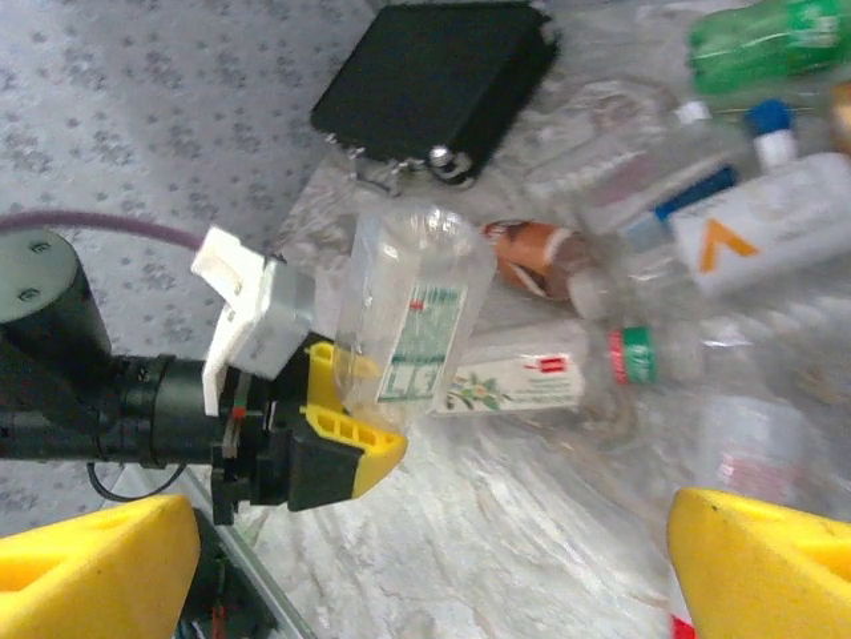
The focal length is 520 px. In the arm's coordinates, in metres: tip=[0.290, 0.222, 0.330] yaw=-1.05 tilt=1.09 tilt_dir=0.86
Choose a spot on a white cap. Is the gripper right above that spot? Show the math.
White cap: pixel (592, 292)
Going straight down, the gripper lands at: (707, 594)
Gap right in the image ≈ -0.020 m
Gap up in the image ≈ 0.205 m
Image right, in the arm's axes = (cos(yaw), sin(yaw)) = (cos(-1.05), sin(-1.05)) = (0.498, -0.867)
Image up, in the arm's axes = (-sin(yaw), cos(yaw)) = (0.867, 0.498)
Move = gap right * image right + gap up * image up = -0.020 * (0.498, -0.867) + 0.205 * (0.867, 0.498) = (0.168, 0.119) m
New position = tip + move = (0.290, 0.222) + (0.168, 0.119) = (0.458, 0.341) m
Length of the move = sqrt(0.168^2 + 0.119^2) = 0.206 m
Lined up (within 0.02 m)? 0.206 >= 0.02, so no
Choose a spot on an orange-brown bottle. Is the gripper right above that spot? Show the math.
Orange-brown bottle: pixel (539, 256)
Going straight down, the gripper lands at: (707, 594)
Gap right in the image ≈ -0.049 m
Gap up in the image ≈ 0.238 m
Image right, in the arm's axes = (cos(yaw), sin(yaw)) = (cos(-1.05), sin(-1.05)) = (0.498, -0.867)
Image up, in the arm's axes = (-sin(yaw), cos(yaw)) = (0.867, 0.498)
Move = gap right * image right + gap up * image up = -0.049 * (0.498, -0.867) + 0.238 * (0.867, 0.498) = (0.182, 0.161) m
New position = tip + move = (0.290, 0.222) + (0.182, 0.161) = (0.472, 0.383) m
Length of the move = sqrt(0.182^2 + 0.161^2) = 0.243 m
Lined up (within 0.02 m)? 0.243 >= 0.02, so no
